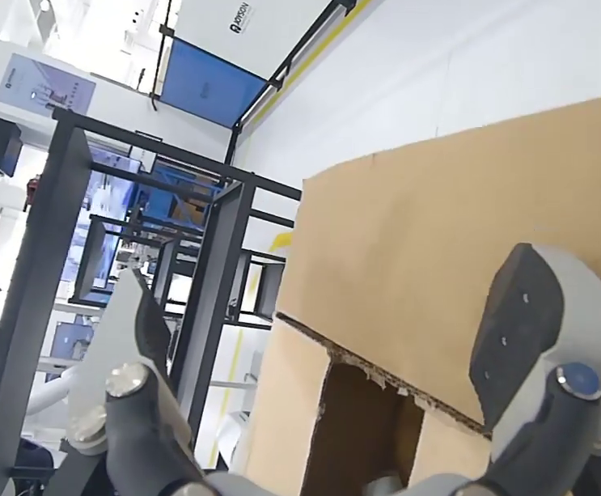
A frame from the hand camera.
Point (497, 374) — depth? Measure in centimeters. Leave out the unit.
8.1

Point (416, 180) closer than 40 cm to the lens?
Yes.

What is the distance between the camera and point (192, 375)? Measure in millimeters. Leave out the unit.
819

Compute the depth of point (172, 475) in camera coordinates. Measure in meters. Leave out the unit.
0.068

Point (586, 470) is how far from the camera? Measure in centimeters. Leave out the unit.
7.0

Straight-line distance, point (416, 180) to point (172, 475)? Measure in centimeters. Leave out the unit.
14.8

